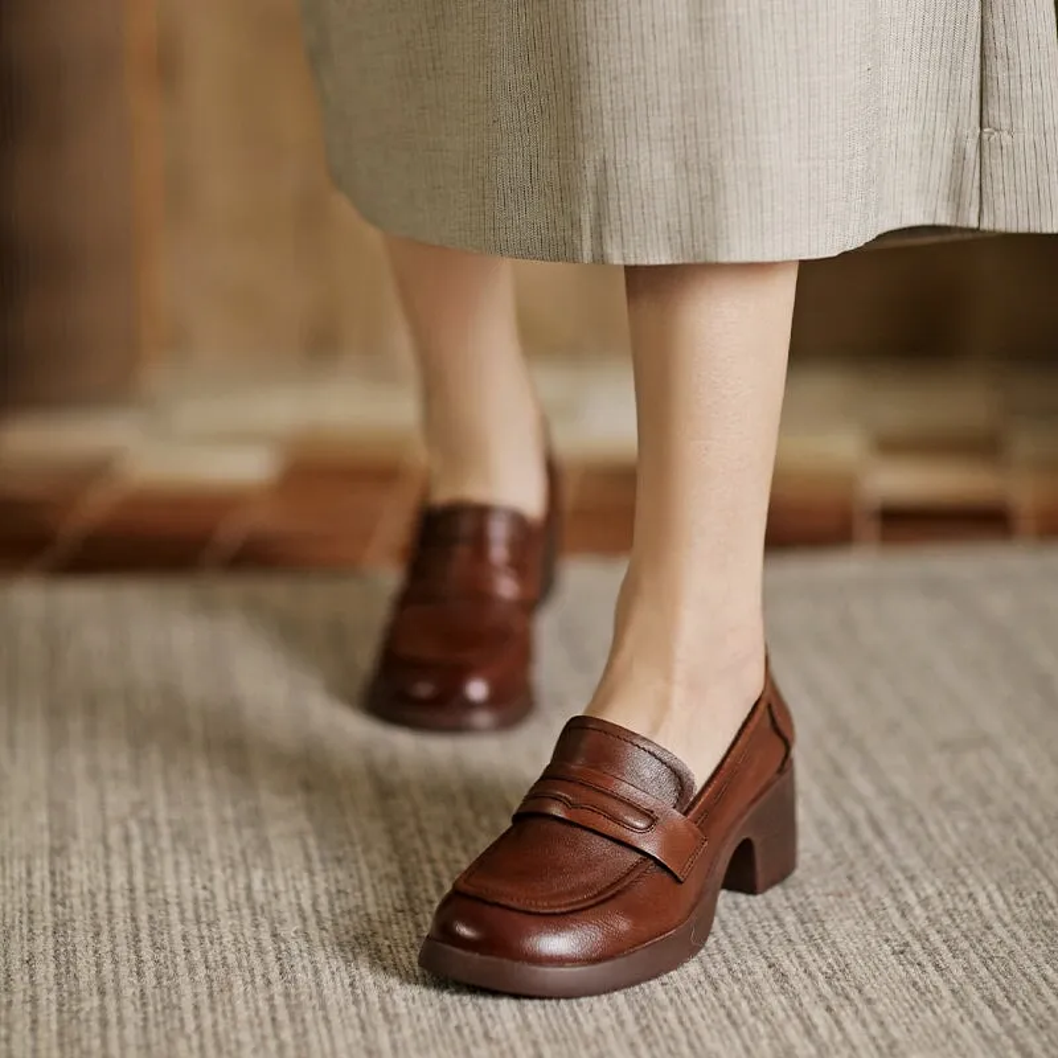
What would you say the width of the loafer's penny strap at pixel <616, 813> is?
0.1 feet.
